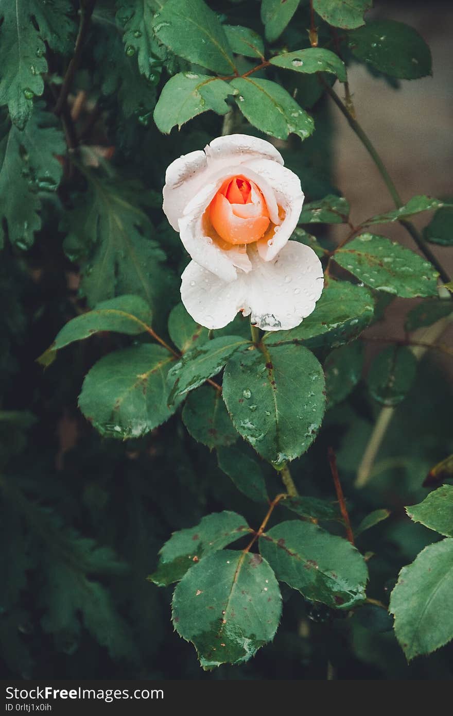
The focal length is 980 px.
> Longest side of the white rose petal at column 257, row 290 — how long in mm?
It's about 63 millimetres long.
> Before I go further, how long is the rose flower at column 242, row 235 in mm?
Best guess, 86 millimetres.
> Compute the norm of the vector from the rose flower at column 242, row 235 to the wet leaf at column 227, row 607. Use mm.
It comes to 172 millimetres.
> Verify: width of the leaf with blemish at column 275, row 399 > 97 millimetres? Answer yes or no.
No
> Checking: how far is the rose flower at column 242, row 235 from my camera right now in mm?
I'd say 430 millimetres.
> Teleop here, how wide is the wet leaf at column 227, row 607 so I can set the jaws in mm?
Close to 51 millimetres.
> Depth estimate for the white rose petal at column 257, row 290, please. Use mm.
Approximately 437 millimetres.
